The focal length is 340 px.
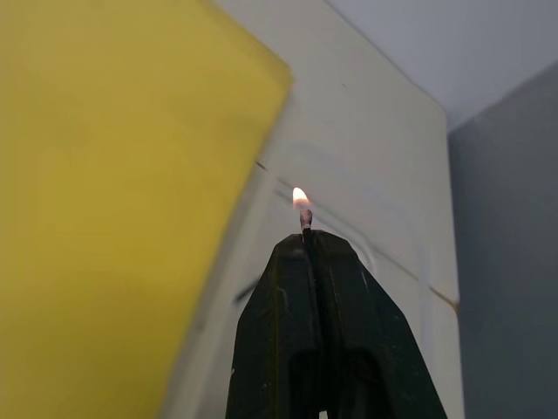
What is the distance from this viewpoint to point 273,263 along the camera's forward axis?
0.075 metres

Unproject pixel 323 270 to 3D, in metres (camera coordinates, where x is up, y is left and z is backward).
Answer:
(-0.012, -0.009, -0.072)

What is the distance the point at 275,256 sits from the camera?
0.077 metres

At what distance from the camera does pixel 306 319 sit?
0.062 metres

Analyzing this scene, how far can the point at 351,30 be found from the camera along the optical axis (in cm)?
56.8

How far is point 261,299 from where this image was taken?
6.7 cm

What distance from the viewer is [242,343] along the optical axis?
0.199ft

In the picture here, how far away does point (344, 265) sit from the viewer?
73 millimetres

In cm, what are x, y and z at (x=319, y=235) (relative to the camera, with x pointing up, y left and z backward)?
(-0.6, -1.0, -8.4)

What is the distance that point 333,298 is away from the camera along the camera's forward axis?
65 millimetres

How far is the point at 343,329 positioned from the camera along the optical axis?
60mm

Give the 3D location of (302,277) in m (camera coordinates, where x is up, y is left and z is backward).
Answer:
(-0.013, -0.005, -0.070)
